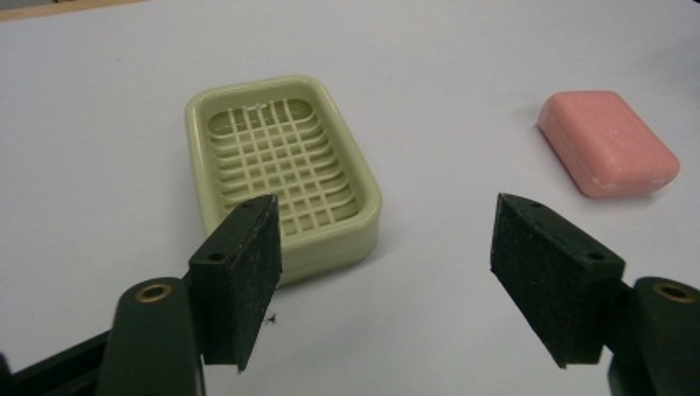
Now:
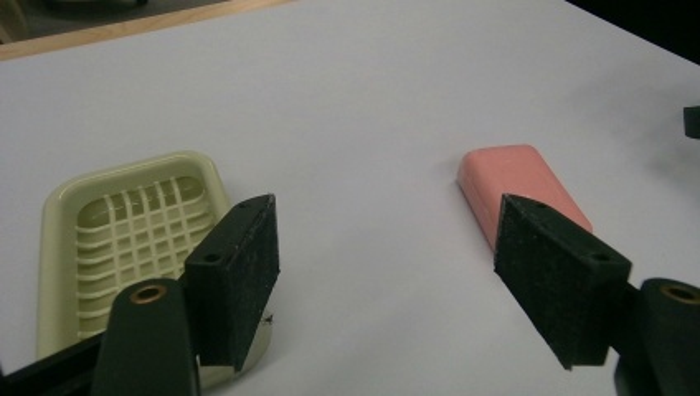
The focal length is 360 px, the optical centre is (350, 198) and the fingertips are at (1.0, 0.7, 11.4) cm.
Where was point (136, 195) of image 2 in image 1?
[253, 111]
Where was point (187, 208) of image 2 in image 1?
[299, 126]
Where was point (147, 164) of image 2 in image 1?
[266, 83]
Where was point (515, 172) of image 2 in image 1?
[601, 115]
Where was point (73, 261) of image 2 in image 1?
[212, 157]
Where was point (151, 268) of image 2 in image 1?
[274, 170]
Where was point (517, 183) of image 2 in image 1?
[604, 126]
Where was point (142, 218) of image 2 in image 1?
[261, 131]
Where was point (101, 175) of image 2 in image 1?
[227, 90]
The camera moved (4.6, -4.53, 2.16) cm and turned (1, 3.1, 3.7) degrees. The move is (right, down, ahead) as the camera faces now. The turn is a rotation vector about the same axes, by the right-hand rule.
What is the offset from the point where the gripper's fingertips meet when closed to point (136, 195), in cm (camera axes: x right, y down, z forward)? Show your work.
In image 1: (253, 111)
Lens distortion: small
Corrected for the turn = (253, 111) rotated by (-1, -3.1, -3.7) degrees = (227, 123)
Shift in x = 227 − 136 = 91 px
Pixels from centre = 227 − 350 = -123 px
Depth = (focal length × move right − pixels from centre × move ahead) / shift = (360 × 4.6 − (-123) × 2.16) / 91 = (1656 − (-265.68)) / 91 = 1921.68 / 91 = 21.1 cm
Right of the camera = (x − centre x) × depth / focal length = (136 − 350) × 21.1 / 360 = -12.5 cm
Down from the camera = (y − centre y) × depth / focal length = (195 − 198) × 21.1 / 360 = -0.2 cm
From the fingertips = (right, down, depth) − fingertips = (-12.5, -0.2, 21.1) − (1.0, 0.7, 11.4) = (-13.5, -0.9, 9.7) cm
Between the fingers? no
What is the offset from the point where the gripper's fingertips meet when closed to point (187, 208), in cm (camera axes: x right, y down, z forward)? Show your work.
In image 1: (299, 126)
Lens distortion: small
Corrected for the turn = (299, 126) rotated by (-1, -3.1, -3.7) degrees = (275, 136)
Shift in x = 275 − 187 = 88 px
Pixels from centre = 275 − 350 = -75 px
Depth = (focal length × move right − pixels from centre × move ahead) / shift = (360 × 4.6 − (-75) × 2.16) / 88 = (1656 − (-162)) / 88 = 1818 / 88 = 20.7 cm
Right of the camera = (x − centre x) × depth / focal length = (187 − 350) × 20.7 / 360 = -9.4 cm
Down from the camera = (y − centre y) × depth / focal length = (208 − 198) × 20.7 / 360 = 0.6 cm
From the fingertips = (right, down, depth) − fingertips = (-9.4, 0.6, 20.7) − (1.0, 0.7, 11.4) = (-10.4, -0.1, 9.3) cm
Between the fingers? no
